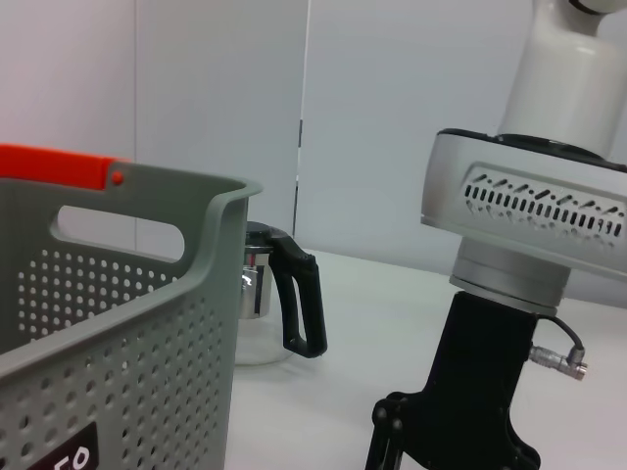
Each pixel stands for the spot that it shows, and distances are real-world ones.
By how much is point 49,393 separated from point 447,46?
0.750 meters

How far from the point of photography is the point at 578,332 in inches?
27.73

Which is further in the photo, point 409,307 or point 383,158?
point 383,158

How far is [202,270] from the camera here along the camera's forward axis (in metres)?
0.286

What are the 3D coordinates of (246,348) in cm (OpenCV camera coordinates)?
(-5.7, 10.3, 56.3)

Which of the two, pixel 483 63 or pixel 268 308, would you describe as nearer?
pixel 268 308

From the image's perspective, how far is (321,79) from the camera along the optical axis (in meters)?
0.897

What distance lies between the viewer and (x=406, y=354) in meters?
0.602

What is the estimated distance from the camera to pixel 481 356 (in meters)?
0.308

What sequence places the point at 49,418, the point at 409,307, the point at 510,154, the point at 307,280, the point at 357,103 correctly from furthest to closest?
the point at 357,103
the point at 409,307
the point at 307,280
the point at 510,154
the point at 49,418

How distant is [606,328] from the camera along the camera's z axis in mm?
727

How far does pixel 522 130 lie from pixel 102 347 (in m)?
0.220

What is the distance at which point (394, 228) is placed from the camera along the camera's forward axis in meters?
0.912

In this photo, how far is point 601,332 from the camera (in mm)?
710

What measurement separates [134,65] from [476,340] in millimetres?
438

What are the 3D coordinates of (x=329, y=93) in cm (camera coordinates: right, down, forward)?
(3.4, -21.9, 89.8)

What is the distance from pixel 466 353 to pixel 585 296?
61.0 centimetres

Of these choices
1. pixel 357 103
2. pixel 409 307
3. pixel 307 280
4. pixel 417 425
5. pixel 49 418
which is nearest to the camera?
pixel 49 418

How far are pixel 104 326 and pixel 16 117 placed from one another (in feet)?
1.061

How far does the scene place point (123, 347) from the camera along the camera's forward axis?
247mm

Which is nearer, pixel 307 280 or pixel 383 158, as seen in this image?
pixel 307 280

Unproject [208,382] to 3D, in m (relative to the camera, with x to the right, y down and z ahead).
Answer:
(-0.054, 0.078, 0.326)

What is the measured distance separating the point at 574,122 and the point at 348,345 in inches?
14.65
